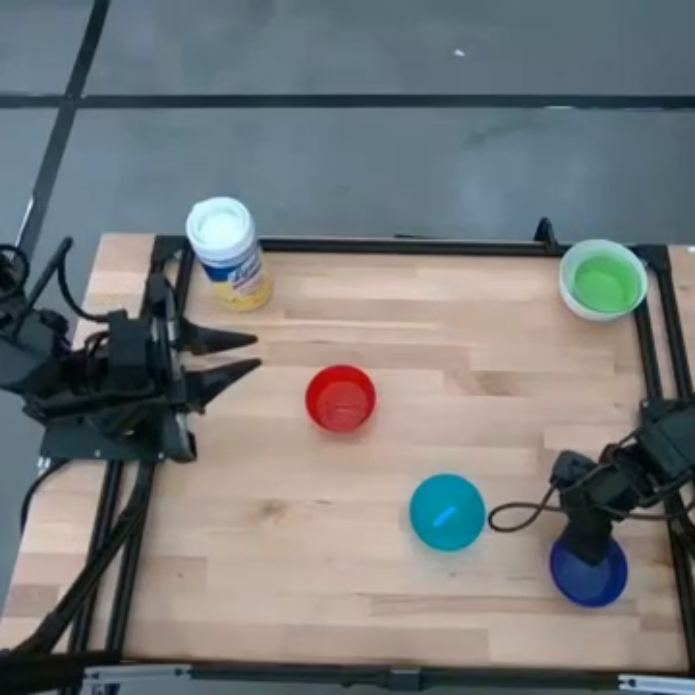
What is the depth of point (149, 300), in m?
0.585
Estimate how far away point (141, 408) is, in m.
0.930
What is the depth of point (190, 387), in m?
0.566
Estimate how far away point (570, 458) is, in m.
0.870
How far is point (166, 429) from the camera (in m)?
0.546
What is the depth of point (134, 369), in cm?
52.0
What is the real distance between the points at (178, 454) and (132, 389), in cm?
7.3
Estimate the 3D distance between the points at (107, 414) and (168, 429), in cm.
41.2
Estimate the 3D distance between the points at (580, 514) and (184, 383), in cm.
49.0
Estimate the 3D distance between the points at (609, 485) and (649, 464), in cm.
5.3
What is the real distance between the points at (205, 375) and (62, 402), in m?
0.130
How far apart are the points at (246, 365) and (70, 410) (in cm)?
16.6
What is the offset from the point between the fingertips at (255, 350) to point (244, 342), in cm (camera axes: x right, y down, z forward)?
-1.2, -0.8, 0.1
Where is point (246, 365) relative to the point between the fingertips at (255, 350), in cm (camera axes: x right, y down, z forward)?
-0.6, 1.5, -1.2
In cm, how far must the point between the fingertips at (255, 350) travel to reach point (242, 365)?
2.2
